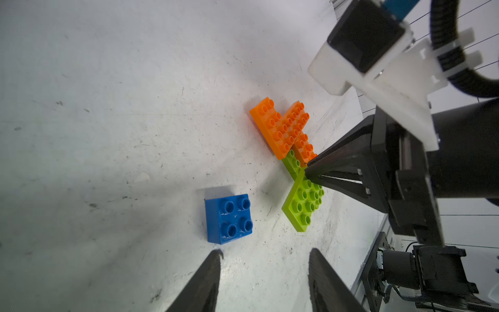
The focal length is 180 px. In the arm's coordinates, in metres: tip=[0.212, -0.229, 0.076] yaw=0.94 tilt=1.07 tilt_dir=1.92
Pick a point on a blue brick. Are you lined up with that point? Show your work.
Blue brick: at (228, 219)
Where the gripper would land if it went straight down: (200, 246)
Offset right in the image: about 0.011 m
Offset up in the image: about 0.018 m
Image right, in the arm's axes = (cos(yaw), sin(yaw)) = (cos(0.94), sin(0.94)) = (0.590, 0.808)
Image up, in the arm's axes = (-sin(yaw), cos(yaw)) = (-0.808, 0.590)
Move = offset right * image right + offset up * image up = 0.011 * (0.590, 0.808) + 0.018 * (-0.808, 0.590) = (-0.008, 0.020) m
Target = tip + move = (0.212, -0.229) + (-0.008, 0.020) = (0.204, -0.209) m
Distance to move = sqrt((-0.008)^2 + 0.020^2) = 0.022 m
Lined up (within 0.02 m)? 0.022 >= 0.02, so no
